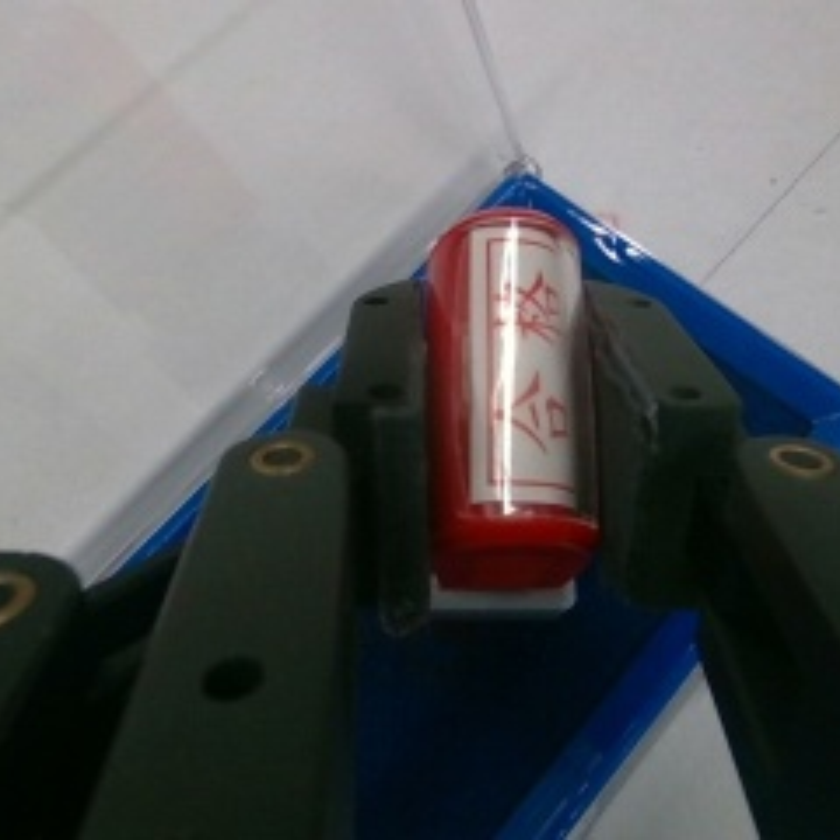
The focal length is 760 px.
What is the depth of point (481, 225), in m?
0.108
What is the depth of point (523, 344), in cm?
10.0
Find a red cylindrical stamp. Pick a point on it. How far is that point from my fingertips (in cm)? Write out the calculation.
Where the fingertips would meet: at (481, 387), depth ≈ 10.8 cm
Red cylindrical stamp: at (512, 453), depth ≈ 9.5 cm
Ahead = object depth - fingertip depth = 9.5 - 10.8 = -1.3 cm
Right of the fingertips ≈ 0.3 cm
Down from the fingertips ≈ 0.9 cm
Total distance = √(ahead² + right² + down²) = √((-1.3)² + 0.3² + 0.9²) = 1.6 cm
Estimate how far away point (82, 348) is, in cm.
16.4
